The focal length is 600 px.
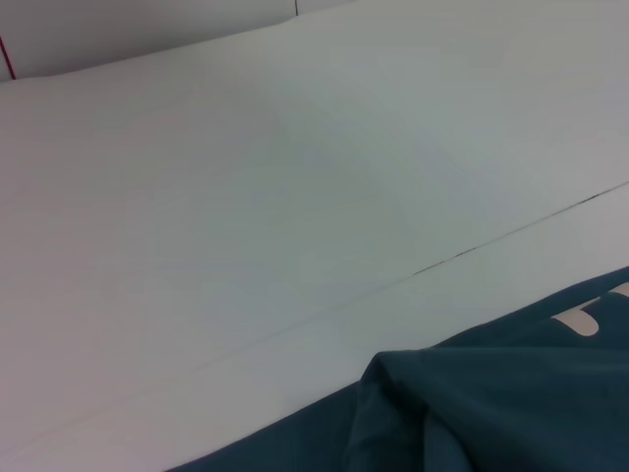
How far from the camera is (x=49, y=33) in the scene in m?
0.742

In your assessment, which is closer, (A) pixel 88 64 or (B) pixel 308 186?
(B) pixel 308 186

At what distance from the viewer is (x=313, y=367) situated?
309mm

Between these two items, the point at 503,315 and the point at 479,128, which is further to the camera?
the point at 479,128

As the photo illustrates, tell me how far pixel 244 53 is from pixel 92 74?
188 millimetres

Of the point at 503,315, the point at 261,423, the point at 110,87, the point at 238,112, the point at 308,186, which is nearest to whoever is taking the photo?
the point at 261,423

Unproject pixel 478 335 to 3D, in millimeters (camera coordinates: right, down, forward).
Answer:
(90, 50, 318)

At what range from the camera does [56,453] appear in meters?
0.279

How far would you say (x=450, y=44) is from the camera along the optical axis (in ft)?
2.380

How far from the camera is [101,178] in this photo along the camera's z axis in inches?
20.13

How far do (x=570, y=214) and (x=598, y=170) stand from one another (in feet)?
0.231

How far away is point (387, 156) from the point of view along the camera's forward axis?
498 mm

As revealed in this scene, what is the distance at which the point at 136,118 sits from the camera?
0.618 m

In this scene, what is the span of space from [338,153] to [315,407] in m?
0.276

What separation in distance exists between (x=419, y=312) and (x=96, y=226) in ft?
0.820

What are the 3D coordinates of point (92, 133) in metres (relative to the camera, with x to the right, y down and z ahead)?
(-0.211, -0.105, 0.593)

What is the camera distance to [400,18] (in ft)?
2.743
